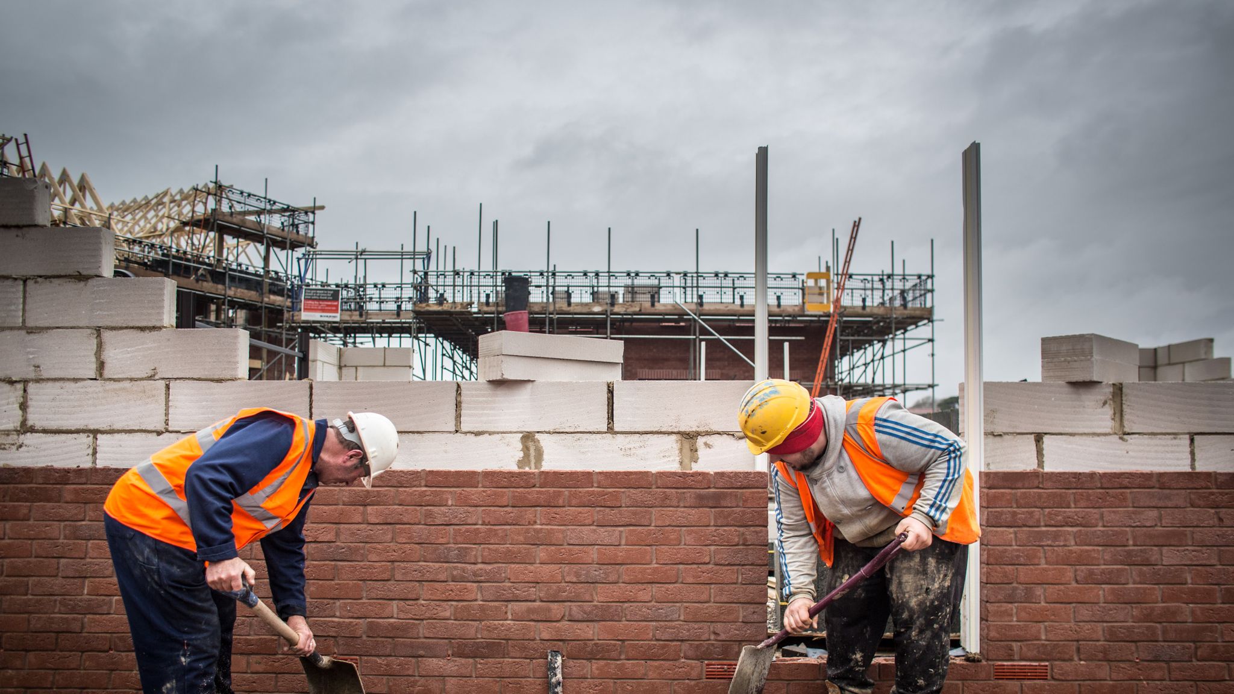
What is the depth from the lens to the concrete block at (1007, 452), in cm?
400.8
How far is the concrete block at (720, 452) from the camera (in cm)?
407.0
